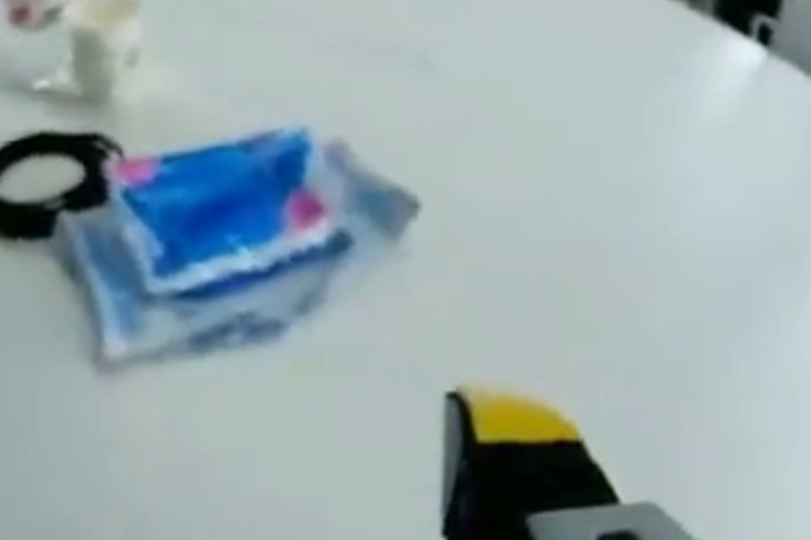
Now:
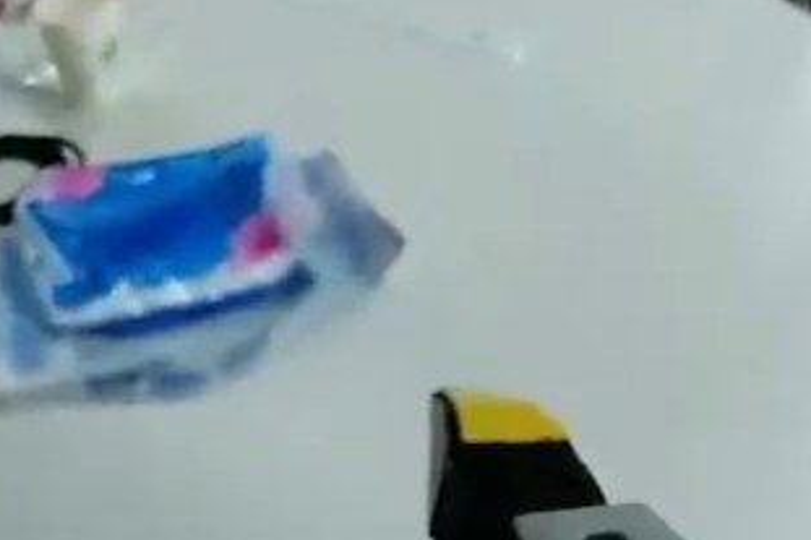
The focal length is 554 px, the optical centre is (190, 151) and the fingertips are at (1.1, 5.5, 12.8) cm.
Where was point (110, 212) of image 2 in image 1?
[186, 195]
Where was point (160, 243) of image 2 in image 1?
[228, 219]
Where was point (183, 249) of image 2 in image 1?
[247, 221]
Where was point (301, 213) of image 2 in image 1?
[333, 188]
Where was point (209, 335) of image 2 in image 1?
[276, 291]
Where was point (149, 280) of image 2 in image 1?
[225, 249]
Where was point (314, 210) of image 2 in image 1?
[339, 185]
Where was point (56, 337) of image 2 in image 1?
[149, 304]
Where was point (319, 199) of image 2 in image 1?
[341, 176]
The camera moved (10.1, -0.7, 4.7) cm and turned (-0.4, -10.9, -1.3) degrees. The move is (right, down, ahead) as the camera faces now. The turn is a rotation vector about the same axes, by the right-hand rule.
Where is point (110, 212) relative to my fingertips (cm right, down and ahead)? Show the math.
In image 1: (186, 195)
Lens distortion: small
With the camera's turn undone = (186, 195) rotated by (0.4, 10.9, 1.3) degrees = (292, 193)
Shift in x = 292 − 110 = 182 px
Pixels from centre = 292 − 190 = 102 px
Depth = (focal length × move right − pixels from centre × move ahead) ÷ shift = (554 × 10.1 − 102 × 4.7) ÷ 182 = (5595.4 − 479.4) ÷ 182 = 5116 ÷ 182 = 28.1 cm
Right of the camera = (x − centre x) × depth ÷ focal length = (110 − 190) × 28.1 ÷ 554 = -4.1 cm
Down from the camera = (y − centre y) × depth ÷ focal length = (212 − 151) × 28.1 ÷ 554 = 3.1 cm
Offset = (right, down, depth) − fingertips = (-4.1, 3.1, 28.1) − (1.1, 5.5, 12.8) = (-5.2, -2.4, 15.3) cm
Would closing now pinch that exact spot? no
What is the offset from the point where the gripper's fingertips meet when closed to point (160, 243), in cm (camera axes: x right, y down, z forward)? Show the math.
In image 1: (228, 219)
Lens distortion: small
With the camera's turn undone = (228, 219) rotated by (0.4, 10.9, 1.3) degrees = (335, 219)
Shift in x = 335 − 160 = 175 px
Pixels from centre = 335 − 190 = 145 px
Depth = (focal length × move right − pixels from centre × move ahead) ÷ shift = (554 × 10.1 − 145 × 4.7) ÷ 175 = (5595.4 − 681.5) ÷ 175 = 4913.9 ÷ 175 = 28.1 cm
Right of the camera = (x − centre x) × depth ÷ focal length = (160 − 190) × 28.1 ÷ 554 = -1.5 cm
Down from the camera = (y − centre y) × depth ÷ focal length = (243 − 151) × 28.1 ÷ 554 = 4.7 cm
Offset = (right, down, depth) − fingertips = (-1.5, 4.7, 28.1) − (1.1, 5.5, 12.8) = (-2.6, -0.8, 15.3) cm
Would closing now pinch that exact spot? no
